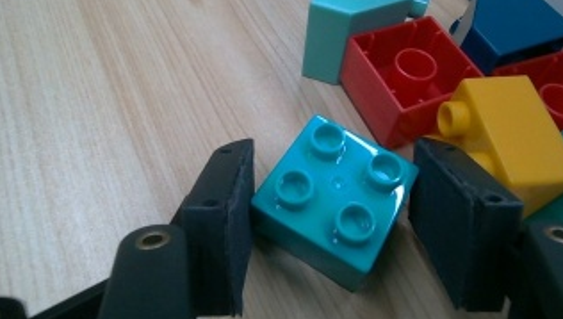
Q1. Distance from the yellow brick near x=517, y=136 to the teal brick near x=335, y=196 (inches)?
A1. 2 in

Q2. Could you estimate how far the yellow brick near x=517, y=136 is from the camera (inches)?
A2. 4 in

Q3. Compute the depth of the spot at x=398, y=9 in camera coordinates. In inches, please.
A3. 5 in

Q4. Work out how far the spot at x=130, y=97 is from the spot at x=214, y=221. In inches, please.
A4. 3 in

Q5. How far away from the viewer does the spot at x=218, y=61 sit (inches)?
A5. 6 in

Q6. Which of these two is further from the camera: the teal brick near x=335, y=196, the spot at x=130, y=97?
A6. the spot at x=130, y=97

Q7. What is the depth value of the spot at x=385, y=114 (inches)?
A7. 4 in

